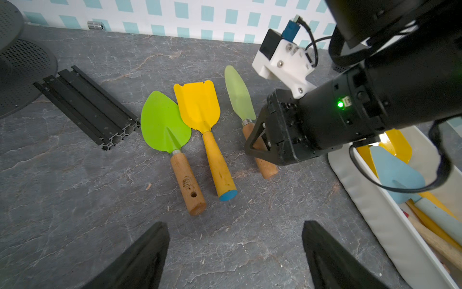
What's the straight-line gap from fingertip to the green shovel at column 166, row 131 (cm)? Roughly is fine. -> 20 cm
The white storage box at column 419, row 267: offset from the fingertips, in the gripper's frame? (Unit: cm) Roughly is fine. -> 22 cm to the right, 13 cm down and 5 cm forward
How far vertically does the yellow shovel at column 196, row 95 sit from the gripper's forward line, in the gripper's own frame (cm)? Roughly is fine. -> 2 cm up
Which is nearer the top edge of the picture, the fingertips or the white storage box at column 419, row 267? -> The fingertips
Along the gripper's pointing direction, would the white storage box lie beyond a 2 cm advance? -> Yes
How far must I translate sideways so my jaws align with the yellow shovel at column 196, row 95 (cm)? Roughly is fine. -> 7 cm to the left
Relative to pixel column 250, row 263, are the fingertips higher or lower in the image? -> Higher
